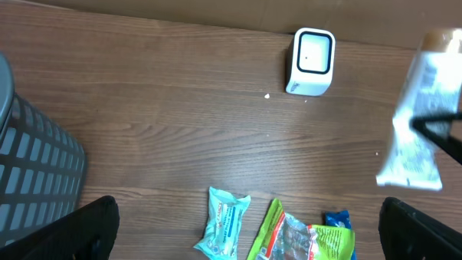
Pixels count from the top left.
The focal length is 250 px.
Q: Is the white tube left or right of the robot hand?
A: Right.
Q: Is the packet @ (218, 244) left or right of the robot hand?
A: Left.
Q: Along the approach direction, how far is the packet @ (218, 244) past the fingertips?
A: 0.22 meters.
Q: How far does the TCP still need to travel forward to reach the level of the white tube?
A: 0.20 meters.
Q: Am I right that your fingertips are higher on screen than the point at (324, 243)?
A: Yes.
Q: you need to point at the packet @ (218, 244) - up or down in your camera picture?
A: Down.
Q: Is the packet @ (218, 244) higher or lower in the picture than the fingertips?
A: Lower.
